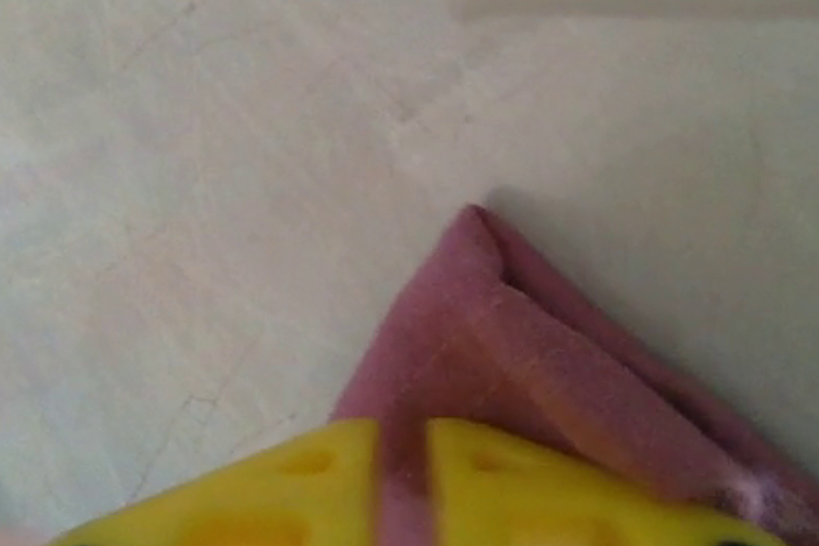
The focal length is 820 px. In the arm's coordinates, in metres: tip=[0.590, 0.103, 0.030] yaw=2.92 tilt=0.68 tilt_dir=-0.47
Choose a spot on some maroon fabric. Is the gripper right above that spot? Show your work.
Maroon fabric: at (493, 342)
Where the gripper would land: (454, 416)
Gap right in the picture ~ 0.010 m
Gap up in the picture ~ 0.019 m
Picture right, in the arm's axes = (cos(yaw), sin(yaw)) = (cos(2.92), sin(2.92)) = (-0.976, 0.220)
Picture up, in the arm's axes = (-sin(yaw), cos(yaw)) = (-0.220, -0.976)
Move = gap right * picture right + gap up * picture up = 0.010 * (-0.976, 0.220) + 0.019 * (-0.220, -0.976) = (-0.014, -0.016) m
Target = tip + move = (0.590, 0.103) + (-0.014, -0.016) = (0.576, 0.087) m
Length of the move = sqrt((-0.014)**2 + (-0.016)**2) = 0.021 m
Lined up (within 0.02 m)? 0.021 >= 0.02, so no
